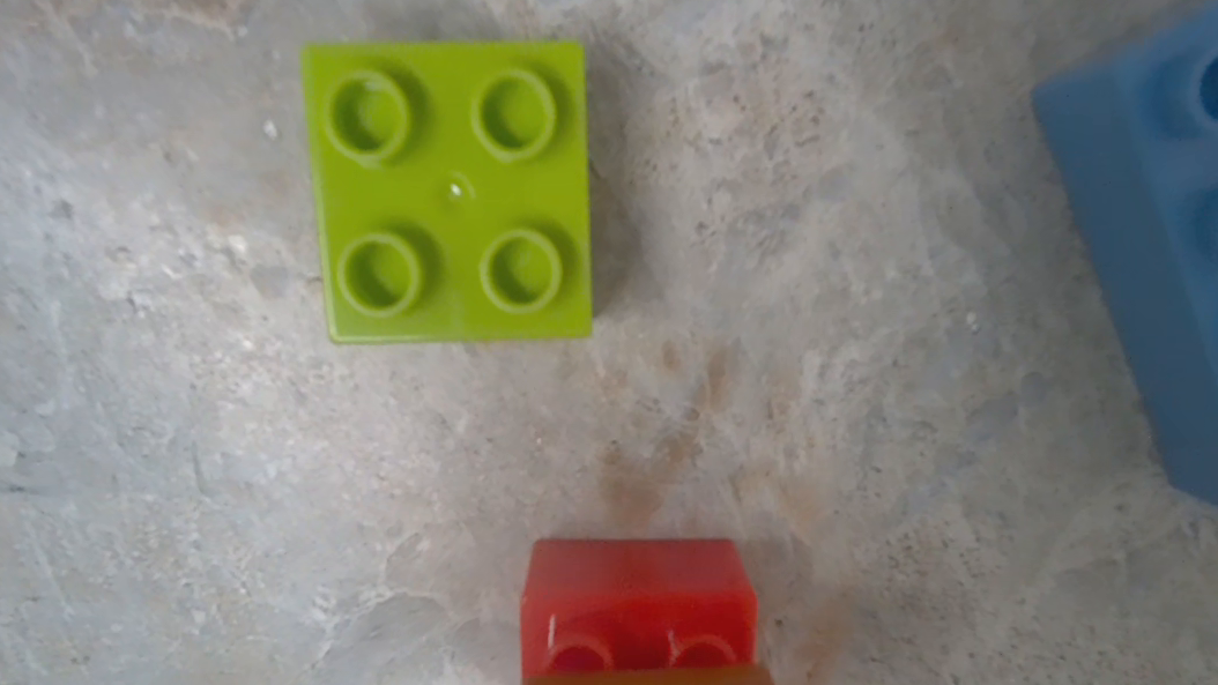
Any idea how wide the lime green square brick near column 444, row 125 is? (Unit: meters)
Around 0.031 meters across.
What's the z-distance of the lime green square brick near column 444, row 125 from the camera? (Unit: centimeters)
It's about 9.1 centimeters away.
